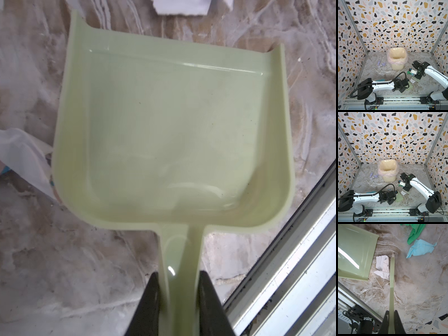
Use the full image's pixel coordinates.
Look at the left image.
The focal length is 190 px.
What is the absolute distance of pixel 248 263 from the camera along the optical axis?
14.0 cm

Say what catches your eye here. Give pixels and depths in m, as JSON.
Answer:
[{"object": "pale green dustpan", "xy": [173, 125], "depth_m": 0.126}]

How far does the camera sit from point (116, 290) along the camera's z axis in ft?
0.465

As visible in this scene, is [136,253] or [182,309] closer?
[182,309]

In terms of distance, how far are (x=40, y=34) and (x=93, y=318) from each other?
0.633 feet

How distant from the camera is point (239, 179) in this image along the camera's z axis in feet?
0.406

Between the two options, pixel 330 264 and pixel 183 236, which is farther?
pixel 330 264

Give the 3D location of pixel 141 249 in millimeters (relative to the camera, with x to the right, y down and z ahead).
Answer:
(-19, 57, 140)

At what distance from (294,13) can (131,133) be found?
0.136 meters

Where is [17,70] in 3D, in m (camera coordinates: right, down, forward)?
(-0.100, -0.061, 0.135)

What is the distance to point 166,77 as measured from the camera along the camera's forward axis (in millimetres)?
127

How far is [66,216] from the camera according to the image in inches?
5.50

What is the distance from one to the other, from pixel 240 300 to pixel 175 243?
0.104 meters

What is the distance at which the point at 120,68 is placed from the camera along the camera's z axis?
0.415 feet

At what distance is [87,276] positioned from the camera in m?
0.141

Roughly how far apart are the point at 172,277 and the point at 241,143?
90 millimetres

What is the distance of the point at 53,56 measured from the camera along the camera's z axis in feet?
0.441
